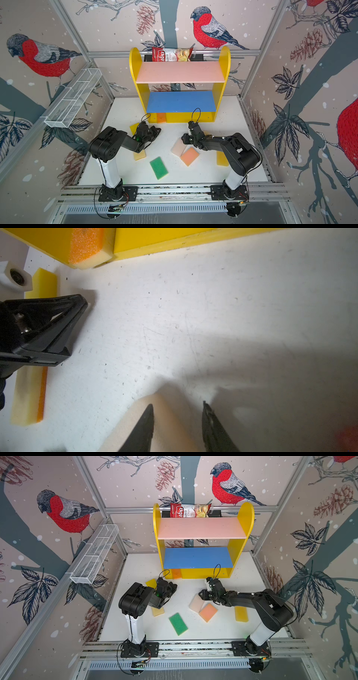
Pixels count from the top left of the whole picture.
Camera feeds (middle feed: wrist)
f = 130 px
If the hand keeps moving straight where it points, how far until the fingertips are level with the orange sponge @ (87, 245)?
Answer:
Approximately 14.1 cm
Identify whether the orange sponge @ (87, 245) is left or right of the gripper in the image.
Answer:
Left
